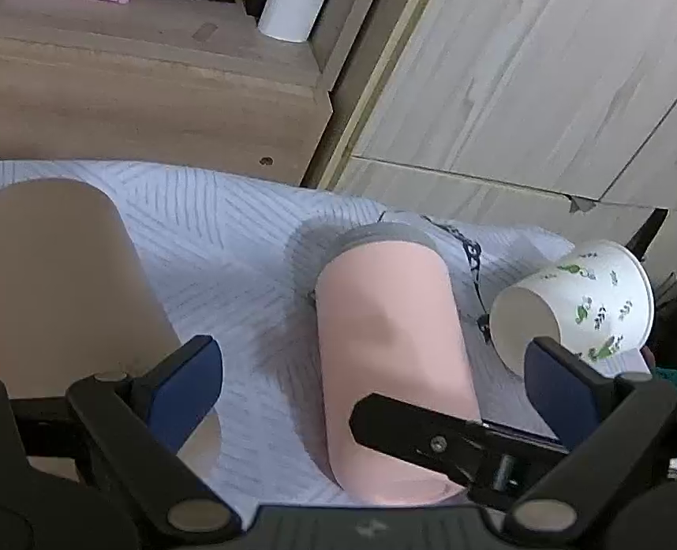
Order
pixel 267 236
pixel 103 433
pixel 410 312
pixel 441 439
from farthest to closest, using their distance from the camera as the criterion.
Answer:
pixel 267 236, pixel 410 312, pixel 441 439, pixel 103 433

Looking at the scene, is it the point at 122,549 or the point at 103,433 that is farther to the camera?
the point at 103,433

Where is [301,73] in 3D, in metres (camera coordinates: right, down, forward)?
(-0.040, -0.208, 0.588)

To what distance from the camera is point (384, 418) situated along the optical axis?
0.177 metres

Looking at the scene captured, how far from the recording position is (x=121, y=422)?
85 millimetres

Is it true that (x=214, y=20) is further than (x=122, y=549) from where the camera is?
Yes

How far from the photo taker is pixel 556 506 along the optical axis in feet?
0.207

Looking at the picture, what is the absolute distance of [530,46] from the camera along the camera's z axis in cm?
52.5

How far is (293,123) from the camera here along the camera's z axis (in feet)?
1.950

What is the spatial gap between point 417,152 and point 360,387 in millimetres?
439

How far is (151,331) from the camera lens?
0.173 metres

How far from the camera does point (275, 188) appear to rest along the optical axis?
306 mm

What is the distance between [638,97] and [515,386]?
48.0 centimetres

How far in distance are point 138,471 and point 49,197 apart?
135mm

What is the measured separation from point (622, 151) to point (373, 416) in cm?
64.6

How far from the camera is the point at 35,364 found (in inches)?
5.82

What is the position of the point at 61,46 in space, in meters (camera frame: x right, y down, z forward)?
(-0.262, -0.205, 0.475)

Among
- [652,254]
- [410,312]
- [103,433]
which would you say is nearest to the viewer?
[103,433]

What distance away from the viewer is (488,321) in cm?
32.8

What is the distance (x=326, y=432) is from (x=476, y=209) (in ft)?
1.716

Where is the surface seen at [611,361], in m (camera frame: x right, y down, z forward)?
(0.171, 0.058, 0.342)

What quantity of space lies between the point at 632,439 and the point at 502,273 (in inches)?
10.94

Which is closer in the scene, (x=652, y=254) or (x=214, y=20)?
(x=214, y=20)
